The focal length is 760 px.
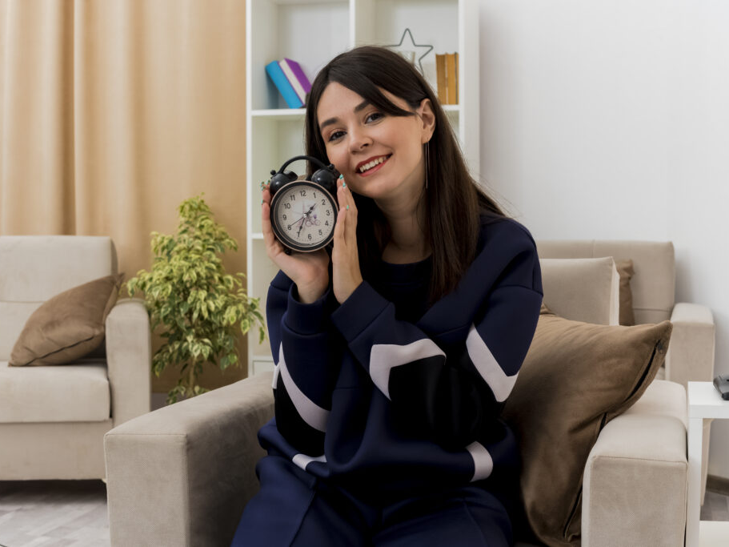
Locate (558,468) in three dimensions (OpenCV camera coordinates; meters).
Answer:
(0.32, 0.32, 1.24)

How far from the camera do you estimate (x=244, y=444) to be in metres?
1.40

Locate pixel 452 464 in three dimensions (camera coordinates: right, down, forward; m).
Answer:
(0.14, 0.29, 1.17)

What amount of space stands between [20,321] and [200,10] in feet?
5.47

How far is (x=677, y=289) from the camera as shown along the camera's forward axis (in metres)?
3.09

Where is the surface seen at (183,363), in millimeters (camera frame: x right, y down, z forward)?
(-858, 429, 3620)

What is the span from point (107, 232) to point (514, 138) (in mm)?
2013

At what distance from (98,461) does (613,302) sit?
1.79m

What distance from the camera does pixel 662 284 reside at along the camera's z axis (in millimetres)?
2949

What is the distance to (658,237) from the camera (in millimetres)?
3170

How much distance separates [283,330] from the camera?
48.9 inches

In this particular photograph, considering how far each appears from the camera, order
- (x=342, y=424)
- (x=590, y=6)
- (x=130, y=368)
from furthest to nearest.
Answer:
(x=590, y=6)
(x=130, y=368)
(x=342, y=424)

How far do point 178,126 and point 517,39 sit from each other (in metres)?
1.65

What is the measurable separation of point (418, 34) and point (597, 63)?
0.80 metres

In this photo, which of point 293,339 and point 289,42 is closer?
point 293,339

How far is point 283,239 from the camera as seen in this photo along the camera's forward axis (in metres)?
1.23

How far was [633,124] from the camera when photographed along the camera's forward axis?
10.5 ft

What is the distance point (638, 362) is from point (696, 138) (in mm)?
2084

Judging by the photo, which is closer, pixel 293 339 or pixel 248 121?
pixel 293 339

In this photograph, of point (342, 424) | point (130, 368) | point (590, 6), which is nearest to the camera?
point (342, 424)

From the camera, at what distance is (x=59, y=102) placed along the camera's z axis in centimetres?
372

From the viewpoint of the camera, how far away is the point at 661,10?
311 cm
